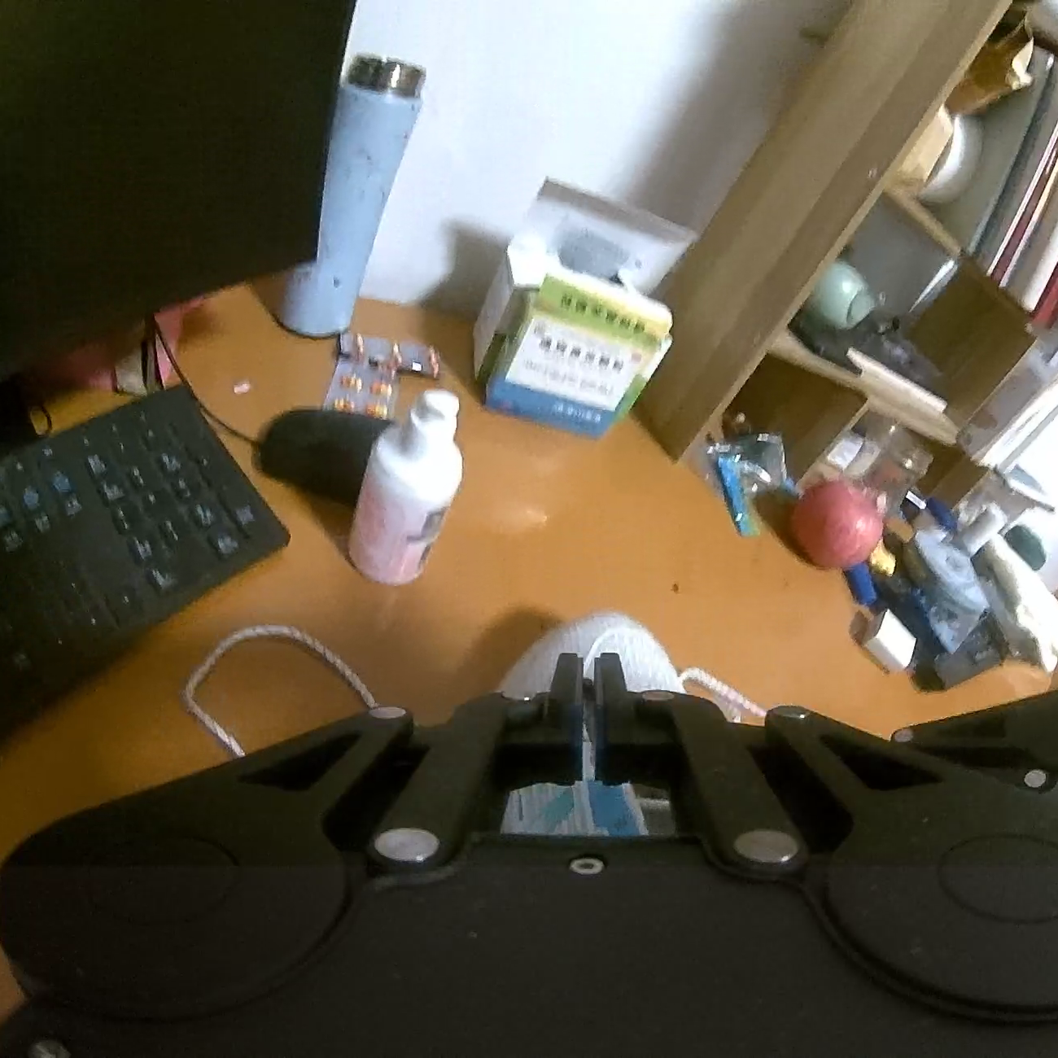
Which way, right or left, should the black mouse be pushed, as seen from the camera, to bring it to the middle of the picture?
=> Right.
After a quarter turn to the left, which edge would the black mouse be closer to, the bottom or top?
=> Bottom.
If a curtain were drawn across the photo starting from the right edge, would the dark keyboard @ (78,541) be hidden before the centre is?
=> No.
